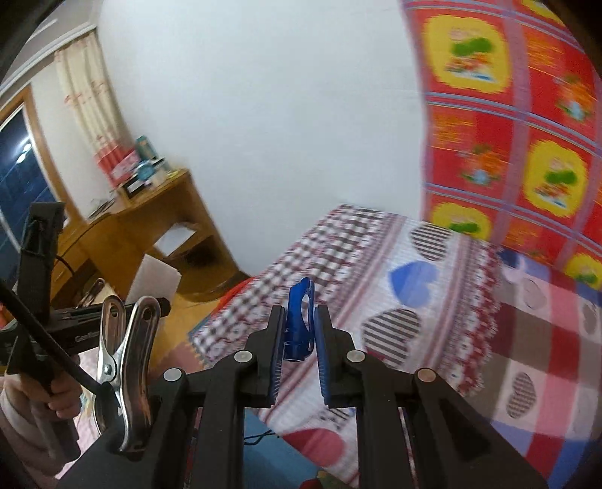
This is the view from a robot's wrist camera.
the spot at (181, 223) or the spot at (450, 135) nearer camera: The spot at (450, 135)
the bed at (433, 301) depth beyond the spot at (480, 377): 9.3 cm
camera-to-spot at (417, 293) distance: 28.1 cm
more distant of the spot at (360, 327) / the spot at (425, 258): The spot at (425, 258)
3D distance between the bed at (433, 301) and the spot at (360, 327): 10.4 cm
